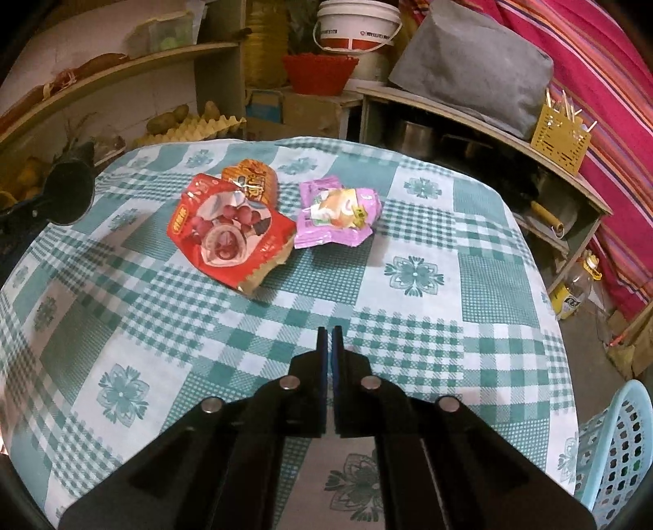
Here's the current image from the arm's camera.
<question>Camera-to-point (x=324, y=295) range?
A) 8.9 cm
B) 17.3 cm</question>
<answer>B) 17.3 cm</answer>
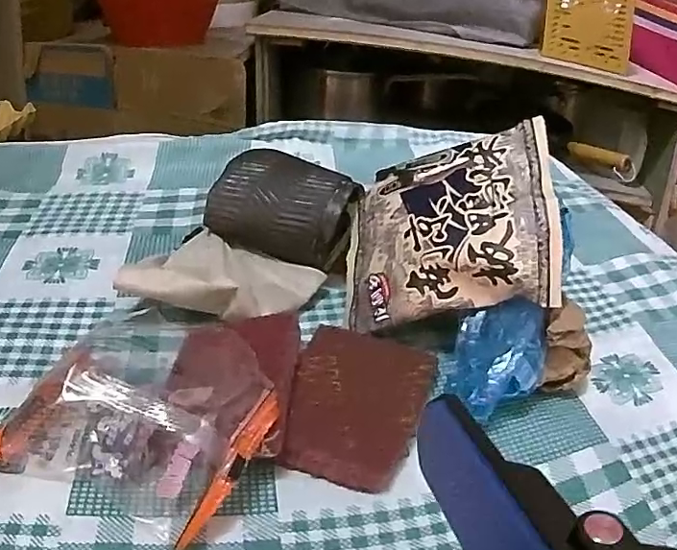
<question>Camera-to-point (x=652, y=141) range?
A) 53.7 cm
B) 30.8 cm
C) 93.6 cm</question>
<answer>C) 93.6 cm</answer>
